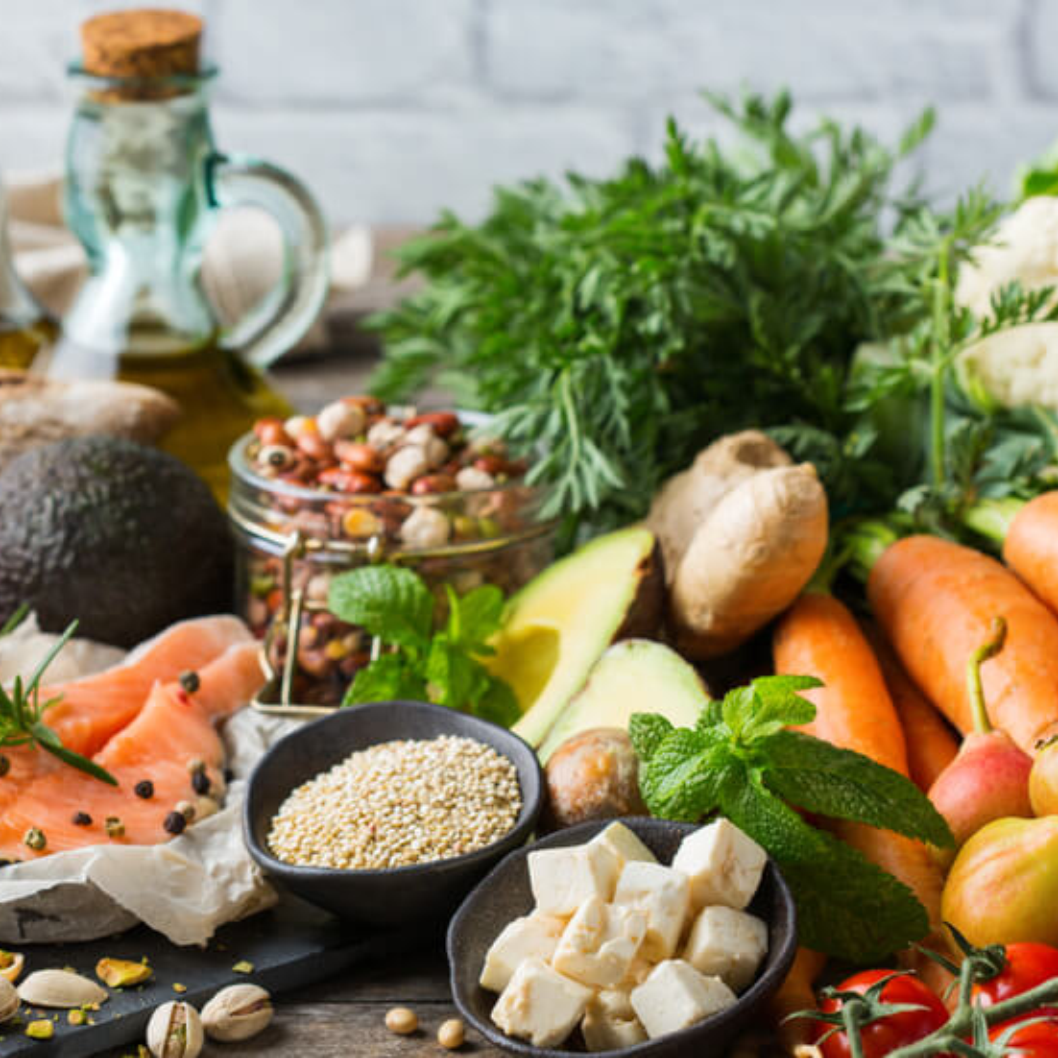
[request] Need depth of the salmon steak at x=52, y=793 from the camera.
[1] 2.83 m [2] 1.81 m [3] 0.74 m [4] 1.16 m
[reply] 3
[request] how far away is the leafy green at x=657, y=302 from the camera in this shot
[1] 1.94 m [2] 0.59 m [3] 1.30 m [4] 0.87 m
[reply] 4
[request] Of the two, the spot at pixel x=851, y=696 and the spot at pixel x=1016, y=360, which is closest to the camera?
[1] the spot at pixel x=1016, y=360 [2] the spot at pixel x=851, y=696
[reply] 2
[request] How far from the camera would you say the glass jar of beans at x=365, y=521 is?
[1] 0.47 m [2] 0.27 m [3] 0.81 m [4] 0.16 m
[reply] 3
